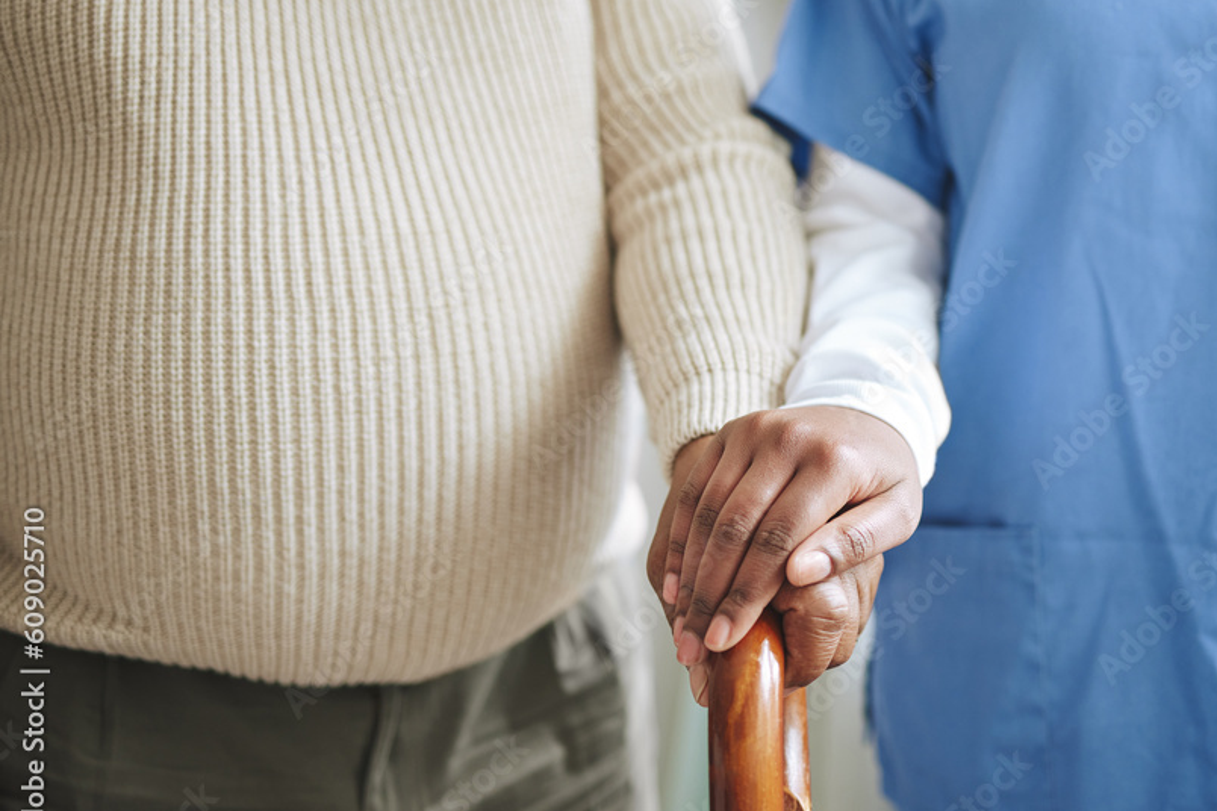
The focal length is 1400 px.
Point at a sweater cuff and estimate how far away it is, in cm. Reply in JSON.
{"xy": [709, 406], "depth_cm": 69.6}
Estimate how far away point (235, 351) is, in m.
0.70
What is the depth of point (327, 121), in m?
0.73
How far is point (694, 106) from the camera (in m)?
0.80
